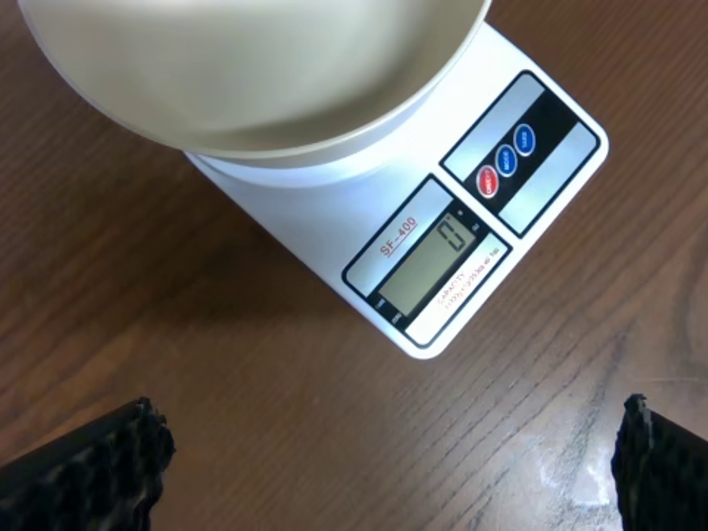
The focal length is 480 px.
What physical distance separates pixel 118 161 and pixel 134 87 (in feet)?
0.278

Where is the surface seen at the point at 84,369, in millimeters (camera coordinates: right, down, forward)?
(-137, 53, 258)

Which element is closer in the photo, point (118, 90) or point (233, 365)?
point (118, 90)

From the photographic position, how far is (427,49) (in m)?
0.198

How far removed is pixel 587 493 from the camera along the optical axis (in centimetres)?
23.0

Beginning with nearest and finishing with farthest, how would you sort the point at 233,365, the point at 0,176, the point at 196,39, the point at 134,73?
1. the point at 134,73
2. the point at 196,39
3. the point at 233,365
4. the point at 0,176

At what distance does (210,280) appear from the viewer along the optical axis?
25.8 cm

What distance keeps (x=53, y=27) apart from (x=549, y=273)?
233 mm

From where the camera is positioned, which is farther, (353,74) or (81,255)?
(81,255)

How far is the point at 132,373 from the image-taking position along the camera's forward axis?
256 mm

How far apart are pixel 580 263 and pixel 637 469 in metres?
0.174

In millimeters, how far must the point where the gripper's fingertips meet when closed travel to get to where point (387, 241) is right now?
145

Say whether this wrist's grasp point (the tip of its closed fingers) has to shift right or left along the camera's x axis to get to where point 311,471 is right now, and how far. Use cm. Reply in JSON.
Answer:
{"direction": "left", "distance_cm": 2.8}

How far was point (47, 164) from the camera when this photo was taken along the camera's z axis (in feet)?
0.893

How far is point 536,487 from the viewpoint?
233 mm

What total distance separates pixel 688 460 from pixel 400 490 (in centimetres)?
18.7

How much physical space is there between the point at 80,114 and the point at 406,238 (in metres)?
0.192

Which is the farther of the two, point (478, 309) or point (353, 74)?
point (478, 309)

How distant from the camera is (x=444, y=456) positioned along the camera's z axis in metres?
0.238

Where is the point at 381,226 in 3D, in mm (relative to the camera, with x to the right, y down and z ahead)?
(14, -19, 233)

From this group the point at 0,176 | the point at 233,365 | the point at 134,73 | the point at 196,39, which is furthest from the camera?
the point at 0,176

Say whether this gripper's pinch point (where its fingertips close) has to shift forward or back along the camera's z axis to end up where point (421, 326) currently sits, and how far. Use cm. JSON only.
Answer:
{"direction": "forward", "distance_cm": 13.6}

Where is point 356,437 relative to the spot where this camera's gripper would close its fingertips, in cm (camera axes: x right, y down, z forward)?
(-0.6, 5.3, 14.8)

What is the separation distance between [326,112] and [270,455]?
169 millimetres

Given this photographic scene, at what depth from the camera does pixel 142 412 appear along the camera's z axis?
0.095 metres

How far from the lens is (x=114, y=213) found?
10.48 inches

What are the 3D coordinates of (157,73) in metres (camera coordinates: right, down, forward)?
(-0.086, -0.084, 0.217)
